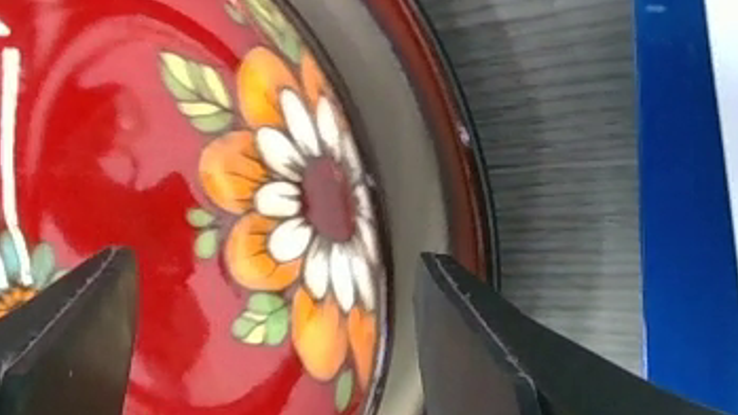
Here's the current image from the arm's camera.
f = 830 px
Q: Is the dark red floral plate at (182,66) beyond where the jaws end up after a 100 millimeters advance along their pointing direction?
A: no
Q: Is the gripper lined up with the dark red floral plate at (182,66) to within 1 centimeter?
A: no
